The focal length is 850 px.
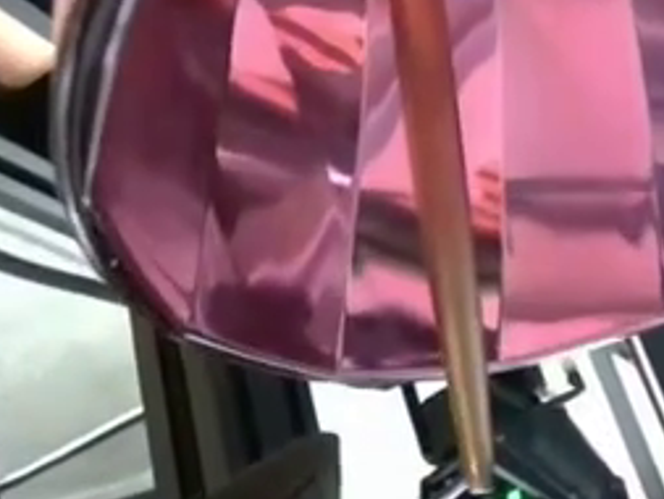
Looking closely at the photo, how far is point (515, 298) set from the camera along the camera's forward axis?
17.1 cm

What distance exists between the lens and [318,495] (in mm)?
92

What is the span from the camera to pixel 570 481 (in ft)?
1.258

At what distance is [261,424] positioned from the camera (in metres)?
0.198

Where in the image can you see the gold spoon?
[431,151]

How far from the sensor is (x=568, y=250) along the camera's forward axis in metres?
0.169
